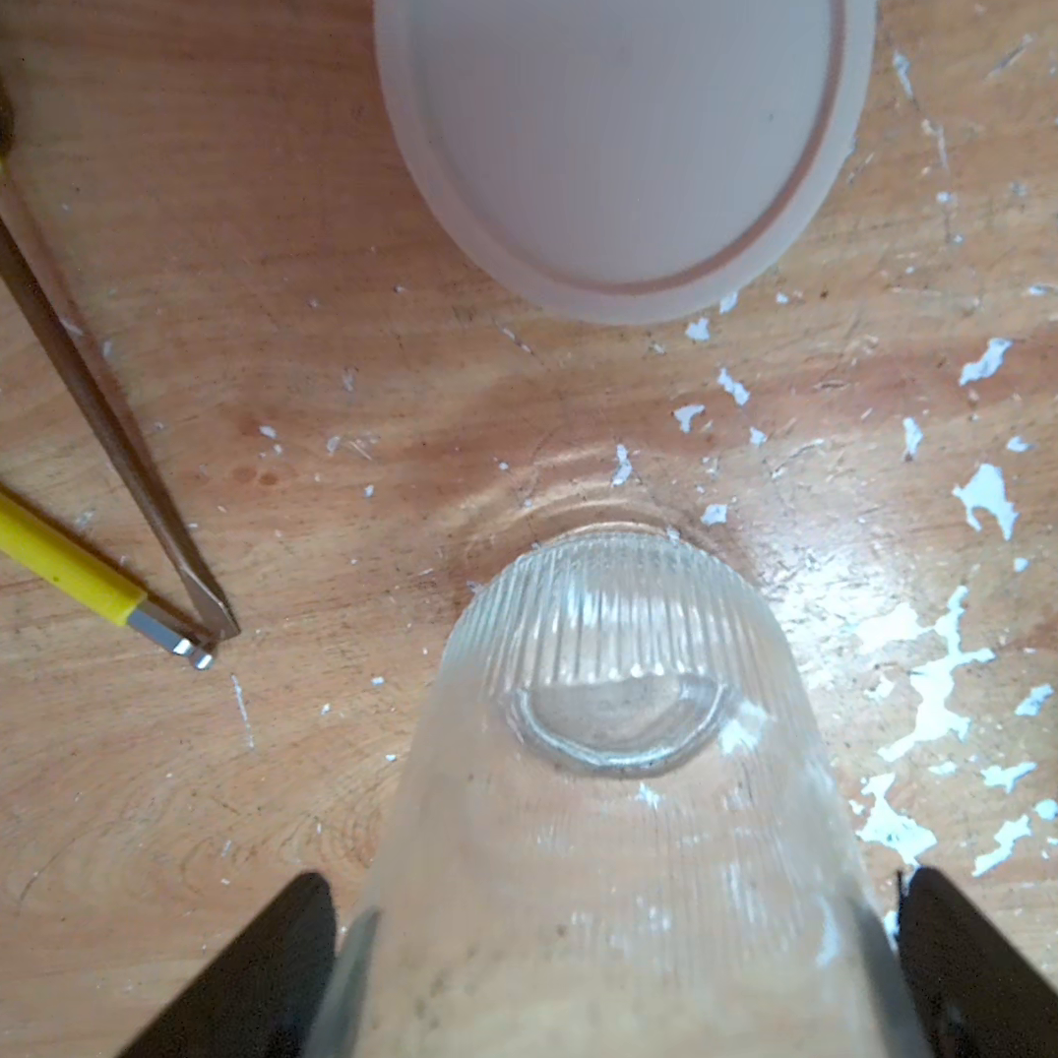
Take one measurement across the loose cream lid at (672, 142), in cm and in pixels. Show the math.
Physical size ≈ 7.7 cm
Edges: (397, 142), (852, 142)
Apparent size = 852 − 397 = 455 px
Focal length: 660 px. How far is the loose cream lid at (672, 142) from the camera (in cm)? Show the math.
Depth = focal length × physical size / apparent size = 660 × 7.7 / 455 = 11.2 cm
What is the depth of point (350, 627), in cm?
16.3
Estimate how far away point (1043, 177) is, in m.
0.13
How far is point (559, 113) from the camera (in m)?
0.11
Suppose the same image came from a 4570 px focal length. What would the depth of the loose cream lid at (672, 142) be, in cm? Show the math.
Depth = focal length × physical size / apparent size = 4570 × 7.7 / 455 = 77.3 cm
